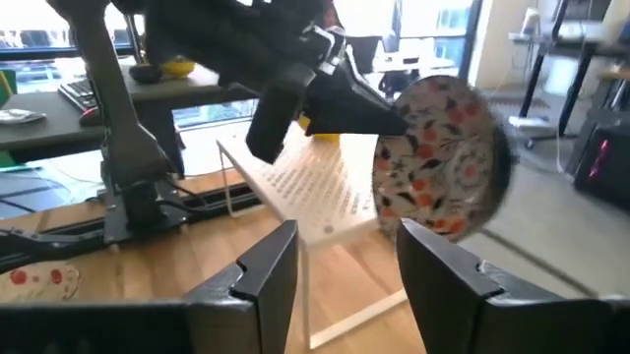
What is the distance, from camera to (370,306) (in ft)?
1.36

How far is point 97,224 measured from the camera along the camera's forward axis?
21.27 inches

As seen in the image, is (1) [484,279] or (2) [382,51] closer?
(1) [484,279]

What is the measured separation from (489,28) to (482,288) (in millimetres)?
4963

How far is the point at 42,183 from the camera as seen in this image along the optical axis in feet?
7.76

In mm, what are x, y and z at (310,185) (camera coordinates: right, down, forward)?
(-13, 9, 385)

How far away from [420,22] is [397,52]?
83.7cm

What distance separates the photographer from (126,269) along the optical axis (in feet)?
1.54

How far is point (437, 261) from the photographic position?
0.249 ft

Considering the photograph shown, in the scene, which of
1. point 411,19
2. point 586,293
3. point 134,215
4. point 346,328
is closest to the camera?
point 346,328

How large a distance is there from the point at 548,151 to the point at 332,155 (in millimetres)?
3288

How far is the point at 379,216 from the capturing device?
264 mm

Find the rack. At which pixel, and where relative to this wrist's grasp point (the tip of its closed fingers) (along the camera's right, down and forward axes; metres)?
(315, 192), offset (-0.017, -0.002, 0.262)

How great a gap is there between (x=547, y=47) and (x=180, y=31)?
3.36 meters

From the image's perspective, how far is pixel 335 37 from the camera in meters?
0.28

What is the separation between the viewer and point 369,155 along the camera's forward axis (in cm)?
46.3

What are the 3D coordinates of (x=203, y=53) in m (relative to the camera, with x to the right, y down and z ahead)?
(-0.084, -0.088, 0.226)

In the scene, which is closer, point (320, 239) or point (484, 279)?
point (484, 279)
